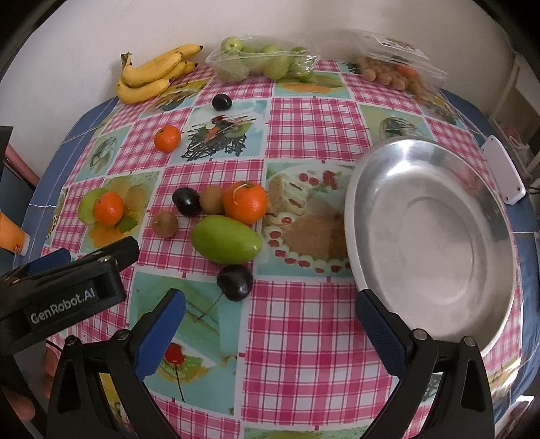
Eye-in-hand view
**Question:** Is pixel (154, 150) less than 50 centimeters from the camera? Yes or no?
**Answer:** yes

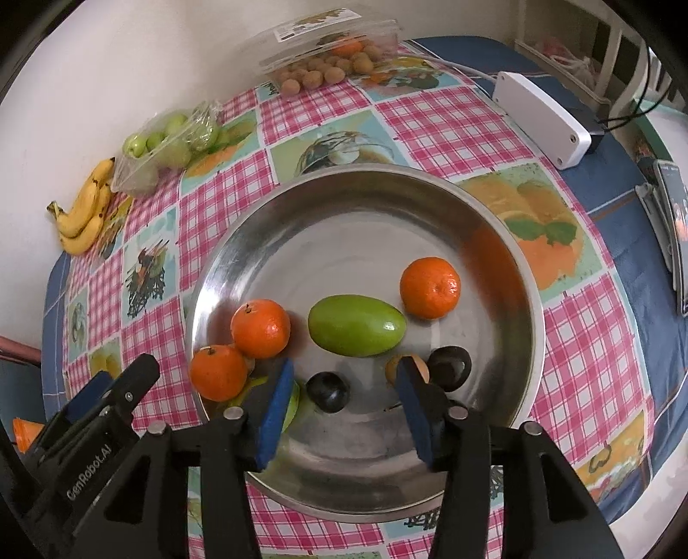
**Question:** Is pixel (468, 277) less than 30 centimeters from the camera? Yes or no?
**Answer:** yes

